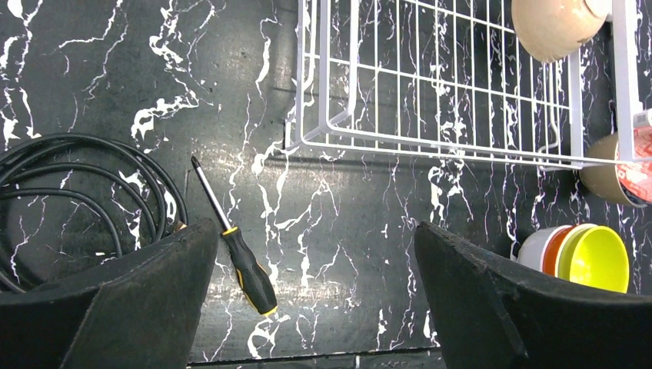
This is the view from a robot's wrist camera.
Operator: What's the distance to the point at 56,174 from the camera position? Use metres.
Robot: 0.261 m
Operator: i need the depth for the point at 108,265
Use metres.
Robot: 0.093 m
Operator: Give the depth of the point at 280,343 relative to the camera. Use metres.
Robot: 0.322 m
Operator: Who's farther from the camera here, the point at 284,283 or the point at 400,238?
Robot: The point at 400,238
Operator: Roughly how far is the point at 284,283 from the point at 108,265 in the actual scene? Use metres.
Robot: 0.246 m
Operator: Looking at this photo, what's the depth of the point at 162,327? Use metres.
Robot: 0.099 m
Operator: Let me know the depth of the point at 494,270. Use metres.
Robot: 0.087 m
